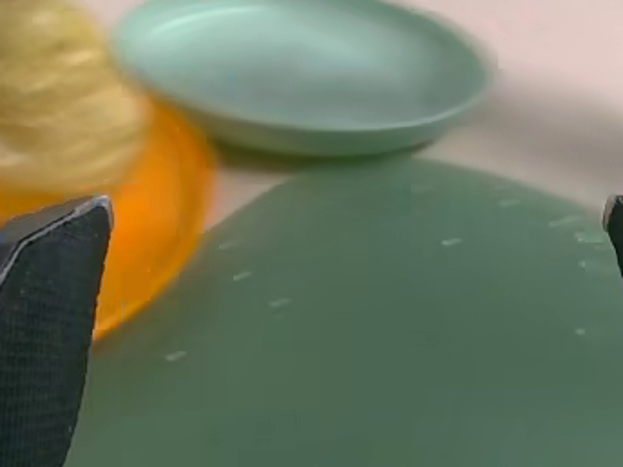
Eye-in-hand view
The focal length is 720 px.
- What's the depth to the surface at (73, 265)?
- The depth of the surface at (73, 265) is 9 centimeters.
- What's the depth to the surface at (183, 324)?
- The depth of the surface at (183, 324) is 22 centimeters.
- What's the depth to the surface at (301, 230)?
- The depth of the surface at (301, 230) is 27 centimeters.
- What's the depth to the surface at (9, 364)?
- The depth of the surface at (9, 364) is 7 centimeters.
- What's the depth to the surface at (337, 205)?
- The depth of the surface at (337, 205) is 28 centimeters.
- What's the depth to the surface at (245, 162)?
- The depth of the surface at (245, 162) is 30 centimeters.
